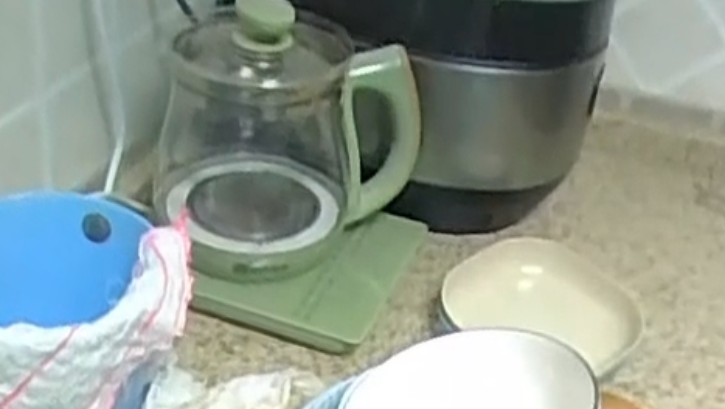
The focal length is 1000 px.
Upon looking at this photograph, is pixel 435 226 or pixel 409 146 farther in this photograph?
pixel 435 226

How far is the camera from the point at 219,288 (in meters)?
0.760

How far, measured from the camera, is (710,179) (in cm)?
109.2

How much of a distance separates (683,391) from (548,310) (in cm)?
12.3

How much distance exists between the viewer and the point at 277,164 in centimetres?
81.8

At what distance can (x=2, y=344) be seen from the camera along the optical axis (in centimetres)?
54.2

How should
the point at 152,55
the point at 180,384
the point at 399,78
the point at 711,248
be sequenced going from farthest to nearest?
the point at 711,248, the point at 152,55, the point at 399,78, the point at 180,384

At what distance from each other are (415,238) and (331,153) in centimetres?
12.4

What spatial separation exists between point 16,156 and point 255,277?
195 millimetres

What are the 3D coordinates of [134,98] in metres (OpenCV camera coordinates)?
(-0.186, -0.086, 0.811)

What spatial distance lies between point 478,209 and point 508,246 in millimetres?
75

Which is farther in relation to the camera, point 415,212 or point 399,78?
point 415,212

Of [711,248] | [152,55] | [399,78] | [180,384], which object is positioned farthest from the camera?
[711,248]

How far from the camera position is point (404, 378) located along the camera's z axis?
0.622 meters

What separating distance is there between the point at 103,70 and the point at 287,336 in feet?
0.821

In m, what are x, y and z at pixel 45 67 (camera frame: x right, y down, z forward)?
(-0.229, -0.099, 0.719)

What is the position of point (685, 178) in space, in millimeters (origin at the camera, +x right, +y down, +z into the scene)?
(350, -29, 1085)

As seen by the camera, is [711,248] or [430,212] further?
[711,248]

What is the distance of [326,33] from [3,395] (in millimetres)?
351

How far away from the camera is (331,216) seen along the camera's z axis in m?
0.825

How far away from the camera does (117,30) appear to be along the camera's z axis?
0.773 metres

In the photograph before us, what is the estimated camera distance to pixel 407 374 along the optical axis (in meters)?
0.622

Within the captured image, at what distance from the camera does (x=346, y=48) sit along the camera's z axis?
0.760m
